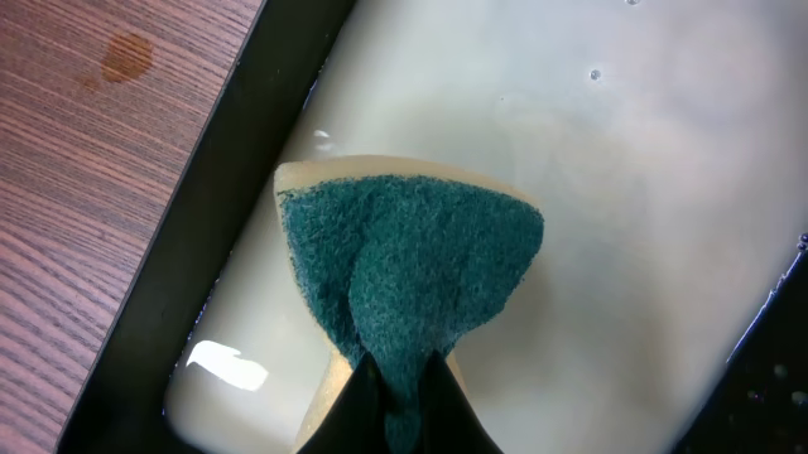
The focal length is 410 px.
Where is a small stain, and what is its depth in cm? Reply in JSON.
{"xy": [126, 53], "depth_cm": 14.3}
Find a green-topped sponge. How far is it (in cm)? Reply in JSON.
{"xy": [404, 271], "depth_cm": 9.0}
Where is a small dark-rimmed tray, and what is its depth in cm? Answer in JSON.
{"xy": [253, 164], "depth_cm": 12.9}
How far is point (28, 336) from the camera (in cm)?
15.4
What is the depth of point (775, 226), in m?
0.136
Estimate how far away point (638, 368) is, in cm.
14.3
